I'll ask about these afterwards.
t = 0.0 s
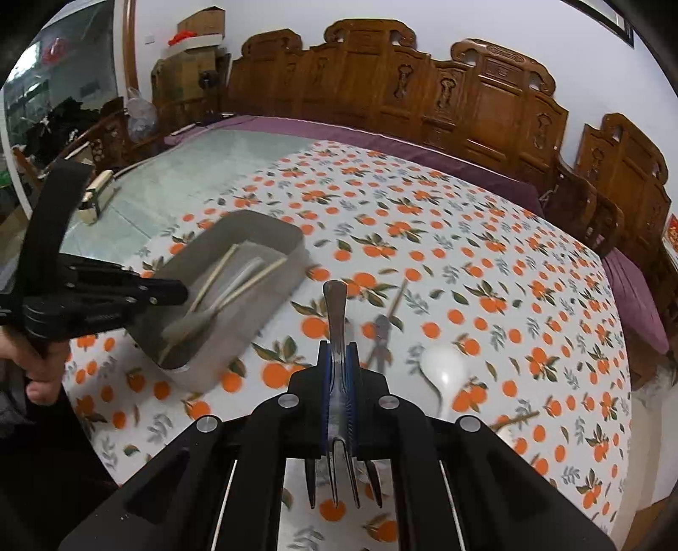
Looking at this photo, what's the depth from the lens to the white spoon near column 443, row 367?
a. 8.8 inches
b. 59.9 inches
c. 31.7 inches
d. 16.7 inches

a

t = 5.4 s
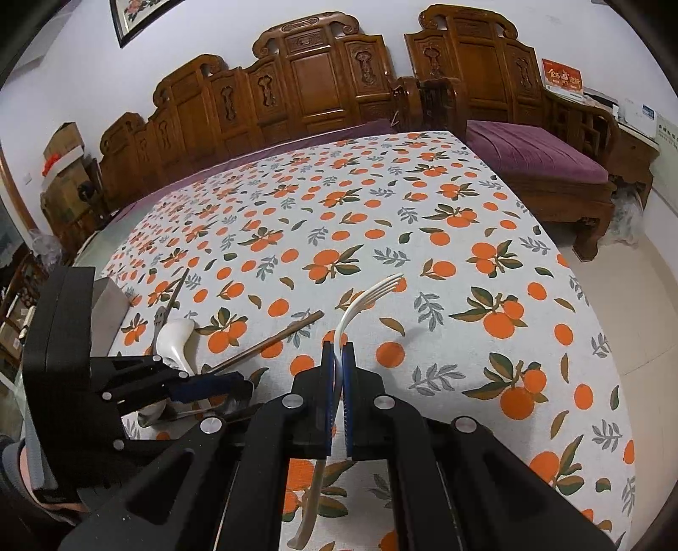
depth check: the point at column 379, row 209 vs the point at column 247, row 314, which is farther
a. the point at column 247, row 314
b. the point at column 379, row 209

b

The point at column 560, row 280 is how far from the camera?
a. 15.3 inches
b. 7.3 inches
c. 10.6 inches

b

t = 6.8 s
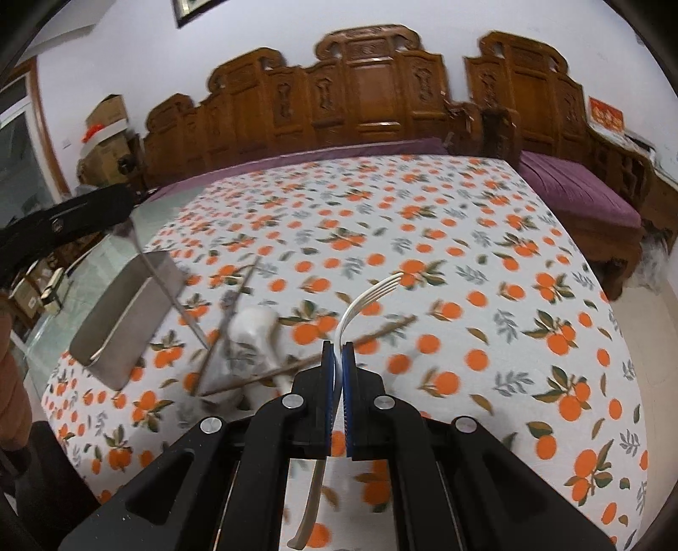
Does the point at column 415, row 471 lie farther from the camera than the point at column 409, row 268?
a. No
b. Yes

a

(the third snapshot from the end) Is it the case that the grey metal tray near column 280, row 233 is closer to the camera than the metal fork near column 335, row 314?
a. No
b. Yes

a

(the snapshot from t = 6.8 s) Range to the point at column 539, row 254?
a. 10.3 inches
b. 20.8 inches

a

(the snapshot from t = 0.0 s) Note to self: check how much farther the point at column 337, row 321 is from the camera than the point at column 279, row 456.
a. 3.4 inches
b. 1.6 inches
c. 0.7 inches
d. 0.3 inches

a

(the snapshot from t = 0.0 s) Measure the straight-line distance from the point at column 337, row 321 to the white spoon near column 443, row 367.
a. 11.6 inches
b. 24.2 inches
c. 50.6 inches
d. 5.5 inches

d

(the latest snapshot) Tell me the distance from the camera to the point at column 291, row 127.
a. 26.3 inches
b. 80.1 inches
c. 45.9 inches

c

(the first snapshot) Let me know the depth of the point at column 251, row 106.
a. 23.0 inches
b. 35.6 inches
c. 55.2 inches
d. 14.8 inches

c

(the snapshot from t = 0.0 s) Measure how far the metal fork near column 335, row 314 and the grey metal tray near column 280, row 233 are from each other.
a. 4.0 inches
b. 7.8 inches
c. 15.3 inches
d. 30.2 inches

b

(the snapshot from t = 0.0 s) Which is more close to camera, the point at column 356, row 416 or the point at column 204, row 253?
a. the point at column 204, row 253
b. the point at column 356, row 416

b

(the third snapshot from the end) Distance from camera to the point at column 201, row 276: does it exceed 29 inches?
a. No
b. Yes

a

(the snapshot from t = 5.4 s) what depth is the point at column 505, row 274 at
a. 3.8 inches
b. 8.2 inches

b

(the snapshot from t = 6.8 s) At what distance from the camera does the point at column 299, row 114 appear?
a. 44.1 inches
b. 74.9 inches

a

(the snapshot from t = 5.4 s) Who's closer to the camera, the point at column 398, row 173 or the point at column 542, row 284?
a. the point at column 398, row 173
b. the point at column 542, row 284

b

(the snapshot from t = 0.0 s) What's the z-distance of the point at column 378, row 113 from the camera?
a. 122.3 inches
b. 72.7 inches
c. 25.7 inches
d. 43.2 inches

d

